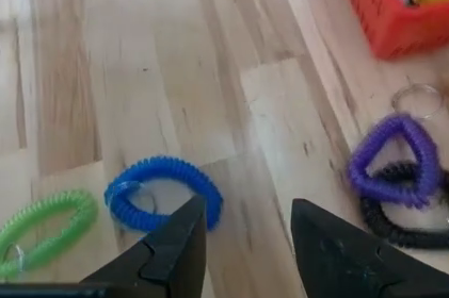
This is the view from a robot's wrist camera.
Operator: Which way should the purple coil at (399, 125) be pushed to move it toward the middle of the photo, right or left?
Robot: Left
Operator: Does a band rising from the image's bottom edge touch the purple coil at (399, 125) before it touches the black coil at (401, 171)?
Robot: No
